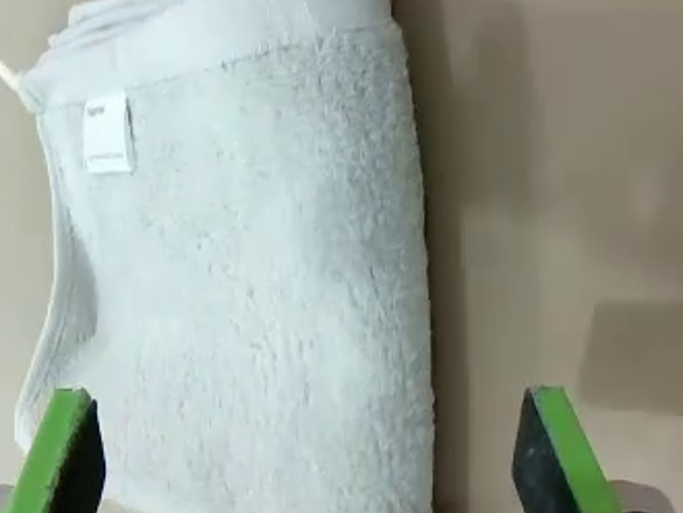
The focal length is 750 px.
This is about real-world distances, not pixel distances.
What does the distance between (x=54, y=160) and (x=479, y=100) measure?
0.18m

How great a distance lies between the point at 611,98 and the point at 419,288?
0.205 feet

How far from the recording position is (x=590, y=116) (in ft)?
0.48

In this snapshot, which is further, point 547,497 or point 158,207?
point 158,207

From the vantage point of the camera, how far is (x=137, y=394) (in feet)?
0.85

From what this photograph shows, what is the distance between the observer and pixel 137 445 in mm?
262

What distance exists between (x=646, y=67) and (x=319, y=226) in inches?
3.28

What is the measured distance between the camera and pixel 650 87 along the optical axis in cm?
13.6

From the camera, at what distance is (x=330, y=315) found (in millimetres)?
184

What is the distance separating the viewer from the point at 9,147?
0.37 metres

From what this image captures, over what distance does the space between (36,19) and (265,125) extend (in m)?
0.19

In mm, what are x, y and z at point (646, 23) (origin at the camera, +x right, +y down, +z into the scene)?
(60, -44, 133)

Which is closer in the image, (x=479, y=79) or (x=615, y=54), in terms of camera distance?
(x=615, y=54)

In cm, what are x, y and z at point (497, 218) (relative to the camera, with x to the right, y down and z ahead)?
(3.6, -0.8, 16.9)

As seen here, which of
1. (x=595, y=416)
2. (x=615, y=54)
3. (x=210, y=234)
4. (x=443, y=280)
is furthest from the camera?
(x=210, y=234)

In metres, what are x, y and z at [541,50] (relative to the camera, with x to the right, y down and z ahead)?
(0.042, -0.043, 0.150)

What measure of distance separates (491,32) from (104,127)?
0.14 metres

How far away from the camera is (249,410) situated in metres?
0.22

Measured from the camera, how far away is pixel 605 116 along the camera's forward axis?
0.14m

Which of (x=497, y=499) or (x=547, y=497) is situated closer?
(x=547, y=497)

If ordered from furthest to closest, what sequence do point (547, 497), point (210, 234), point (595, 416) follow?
point (210, 234) > point (595, 416) > point (547, 497)

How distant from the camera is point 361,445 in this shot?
188 millimetres

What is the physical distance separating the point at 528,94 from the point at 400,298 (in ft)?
0.18
